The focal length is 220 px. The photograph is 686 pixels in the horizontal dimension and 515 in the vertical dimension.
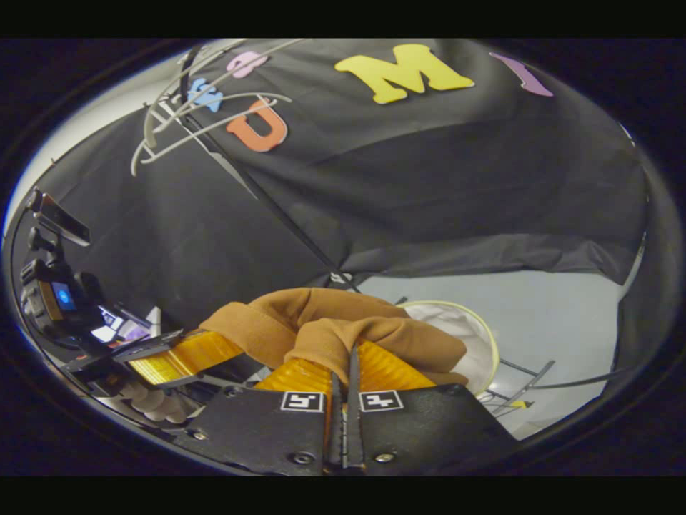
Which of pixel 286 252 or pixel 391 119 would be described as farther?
pixel 286 252

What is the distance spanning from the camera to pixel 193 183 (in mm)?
724

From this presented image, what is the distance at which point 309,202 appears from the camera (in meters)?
1.077

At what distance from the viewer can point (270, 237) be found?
102.1cm

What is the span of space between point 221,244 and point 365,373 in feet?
3.576

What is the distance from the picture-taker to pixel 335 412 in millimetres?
63

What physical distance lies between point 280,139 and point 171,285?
1.096m

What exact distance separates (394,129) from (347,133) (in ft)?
0.607

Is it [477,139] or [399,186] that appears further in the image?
[399,186]

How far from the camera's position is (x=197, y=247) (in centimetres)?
93.7

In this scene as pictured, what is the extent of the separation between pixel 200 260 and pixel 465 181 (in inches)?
52.74

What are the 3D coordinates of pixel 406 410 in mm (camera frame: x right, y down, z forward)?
(23, 61, 55)

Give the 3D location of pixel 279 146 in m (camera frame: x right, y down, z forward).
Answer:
(-0.290, -0.592, 0.833)

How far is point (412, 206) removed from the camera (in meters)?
0.942

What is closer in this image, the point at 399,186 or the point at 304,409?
the point at 304,409

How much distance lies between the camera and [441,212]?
896 millimetres

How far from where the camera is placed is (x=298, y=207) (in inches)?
42.79

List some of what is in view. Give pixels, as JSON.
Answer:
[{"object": "garment", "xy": [340, 325]}, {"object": "hangers", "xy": [197, 121]}]
